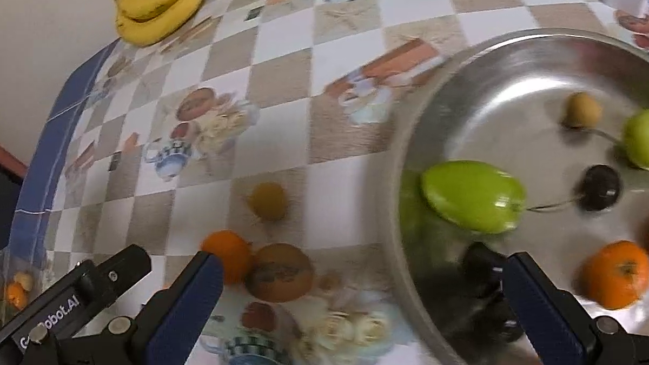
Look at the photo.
Question: Which way would you flick the dark cherry near (x=600, y=187), right or left from the camera's view, to shrink its gap to the green fruit near (x=477, y=197)?
Answer: left

Question: Where would the dark cherry near (x=600, y=187) land, bottom or top, once the image is given a quarter-turn clockwise?
Answer: bottom

